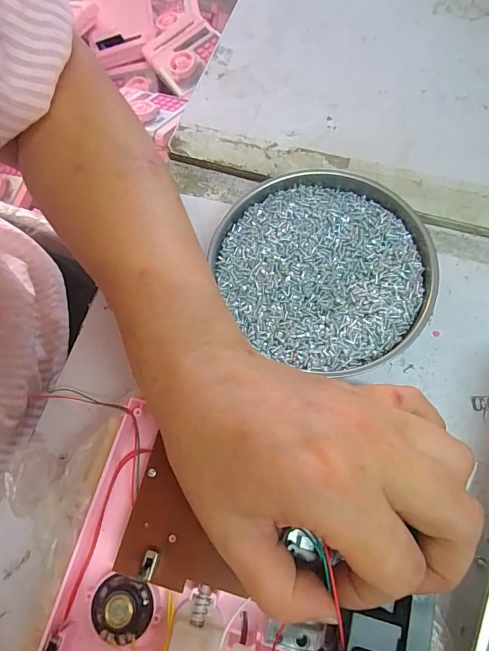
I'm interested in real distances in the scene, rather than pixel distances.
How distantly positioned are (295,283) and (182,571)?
0.170m

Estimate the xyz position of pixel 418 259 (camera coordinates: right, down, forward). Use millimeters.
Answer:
(109, -41, 247)

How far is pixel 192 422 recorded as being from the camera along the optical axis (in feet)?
0.503

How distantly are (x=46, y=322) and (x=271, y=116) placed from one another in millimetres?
247

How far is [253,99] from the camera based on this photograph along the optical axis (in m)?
0.310

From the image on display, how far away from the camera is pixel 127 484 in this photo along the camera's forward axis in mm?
206

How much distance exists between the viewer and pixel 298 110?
304 millimetres

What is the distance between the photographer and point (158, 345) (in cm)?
17.1

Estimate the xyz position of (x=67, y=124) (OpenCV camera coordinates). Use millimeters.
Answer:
(-96, -109, 218)

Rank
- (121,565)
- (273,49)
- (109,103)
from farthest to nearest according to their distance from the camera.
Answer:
1. (273,49)
2. (109,103)
3. (121,565)

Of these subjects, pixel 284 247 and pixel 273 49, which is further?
pixel 273 49

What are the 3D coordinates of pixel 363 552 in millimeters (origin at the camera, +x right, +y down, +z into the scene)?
(38, 73, 125)

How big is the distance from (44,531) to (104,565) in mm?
35

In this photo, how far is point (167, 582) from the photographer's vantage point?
182 millimetres

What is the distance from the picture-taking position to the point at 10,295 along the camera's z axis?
0.997ft

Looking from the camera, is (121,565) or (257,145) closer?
(121,565)

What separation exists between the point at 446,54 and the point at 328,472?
35.2 centimetres

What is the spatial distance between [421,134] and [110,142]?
22.1 centimetres

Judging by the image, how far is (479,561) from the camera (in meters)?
0.207

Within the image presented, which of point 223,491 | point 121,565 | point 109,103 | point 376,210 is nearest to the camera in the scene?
point 223,491

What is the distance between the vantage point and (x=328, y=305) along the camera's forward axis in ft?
0.830

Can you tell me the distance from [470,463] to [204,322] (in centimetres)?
12.4
